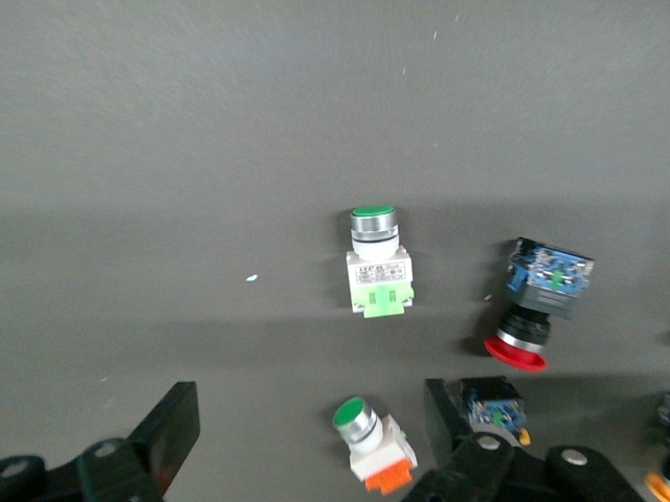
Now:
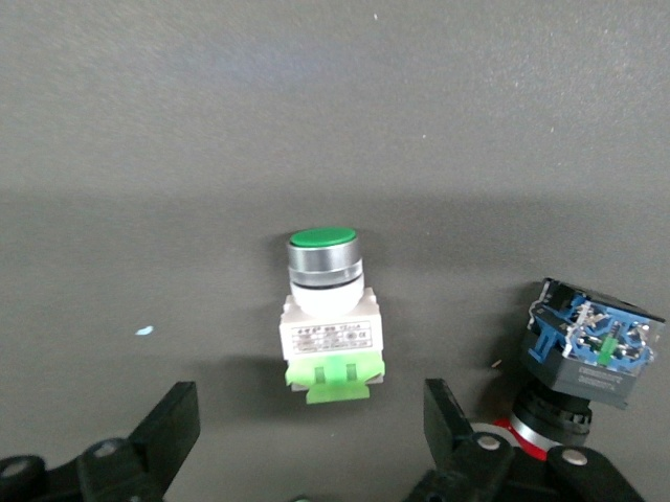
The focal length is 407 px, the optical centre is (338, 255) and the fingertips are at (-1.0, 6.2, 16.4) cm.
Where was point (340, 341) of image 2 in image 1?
[386, 275]
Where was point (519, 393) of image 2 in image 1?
[503, 315]
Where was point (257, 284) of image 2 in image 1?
[326, 245]
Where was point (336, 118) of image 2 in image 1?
[377, 133]
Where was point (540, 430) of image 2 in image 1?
[516, 335]
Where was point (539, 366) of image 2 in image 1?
[514, 293]
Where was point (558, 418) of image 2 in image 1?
[527, 326]
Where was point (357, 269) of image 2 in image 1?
[395, 230]
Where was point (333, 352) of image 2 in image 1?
[381, 282]
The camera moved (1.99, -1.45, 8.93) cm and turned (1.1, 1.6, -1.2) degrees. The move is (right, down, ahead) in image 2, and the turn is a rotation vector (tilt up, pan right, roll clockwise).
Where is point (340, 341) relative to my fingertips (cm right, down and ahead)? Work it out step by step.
Same point in image 1: (386, 275)
Lens distortion: small
Corrected for the turn = (386, 275) rotated by (-1.1, -1.6, 1.2) degrees = (374, 284)
Parallax in y = 284 − 341 = -57 px
Pixels from centre = 284 − 255 = 29 px
Depth = (focal length × move down − pixels from centre × move ahead) / parallax = (407 × (-1.45) − 29 × 8.93) / (-57) = (-590.15 − 258.97) / (-57) = -849.12 / (-57) = 14.9 cm
Right of the camera = (x − centre x) × depth / focal length = (340 − 338) × 14.9 / 407 = 0.1 cm
Down from the camera = (y − centre y) × depth / focal length = (341 − 255) × 14.9 / 407 = 3.1 cm
Offset = (right, down, depth) − fingertips = (0.1, 3.1, 14.9) − (-1.0, 6.2, 16.4) = (1.1, -3.1, -1.5) cm
Between the fingers? no
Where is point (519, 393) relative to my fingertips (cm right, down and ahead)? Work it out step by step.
Same point in image 1: (503, 315)
Lens distortion: small
Corrected for the turn = (503, 315) rotated by (-1.1, -1.6, 1.2) degrees = (489, 326)
Parallax in y = 326 − 393 = -67 px
Pixels from centre = 326 − 255 = 71 px
Depth = (focal length × move down − pixels from centre × move ahead) / parallax = (407 × (-1.45) − 71 × 8.93) / (-67) = (-590.15 − 634.03) / (-67) = -1224.18 / (-67) = 18.3 cm
Right of the camera ≈ 8.2 cm
Down from the camera ≈ 6.3 cm
Offset = (right, down, depth) − fingertips = (8.2, 6.3, 18.3) − (-1.0, 6.2, 16.4) = (9.2, 0.1, 1.9) cm
Between the fingers? no
